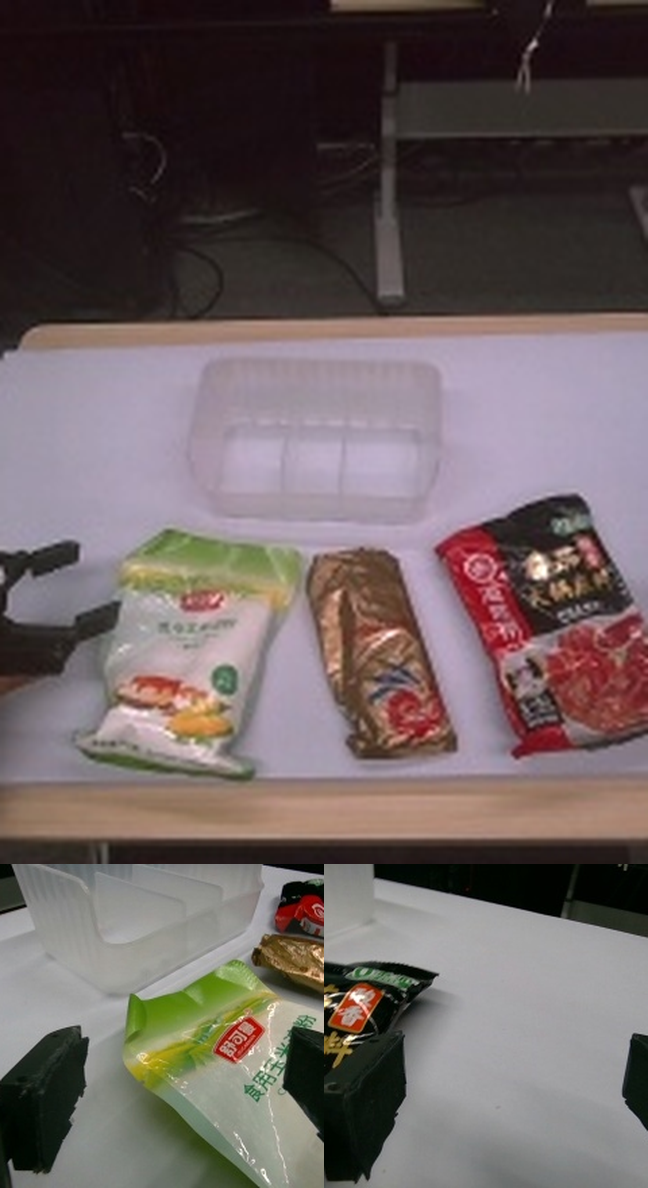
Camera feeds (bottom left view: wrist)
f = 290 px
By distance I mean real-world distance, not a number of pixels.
Going straight from the point at 91,983 to the point at 37,909 covers 8.8 centimeters.
Going straight from the point at 95,1025 to the point at 61,993 covers 5.8 centimeters.
Going straight from the point at 301,984 to the point at 102,1092 covers 21.5 centimeters.
The camera is separated from the point at 95,1025 by 23.1 centimeters.
Of the point at 301,984 and the point at 102,1092, the one sitting further away is the point at 301,984.
The camera sees the point at 91,983 at a depth of 27.3 centimeters.
Of the pair the point at 29,1099 and the point at 37,909, the one farther out is the point at 37,909.
